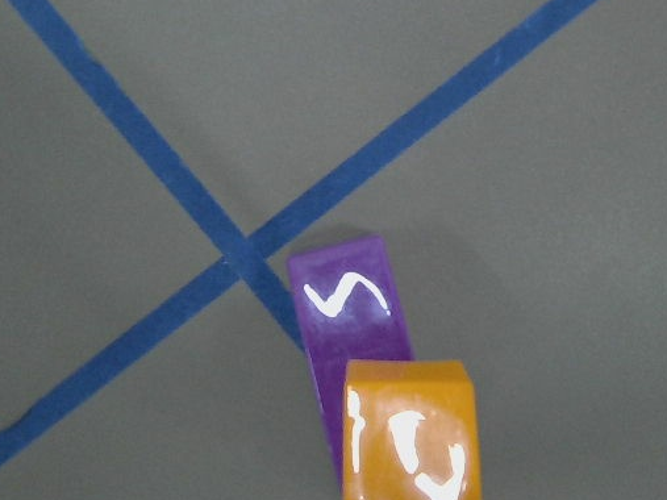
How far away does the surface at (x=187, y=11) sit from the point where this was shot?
Roughly 0.200 m

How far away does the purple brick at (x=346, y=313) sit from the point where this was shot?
Roughly 0.184 m

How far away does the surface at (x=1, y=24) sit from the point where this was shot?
Roughly 0.200 m

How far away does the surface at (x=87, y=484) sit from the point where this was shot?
Roughly 0.215 m

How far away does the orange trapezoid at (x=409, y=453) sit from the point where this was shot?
Roughly 0.142 m

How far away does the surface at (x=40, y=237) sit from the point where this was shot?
Roughly 0.207 m

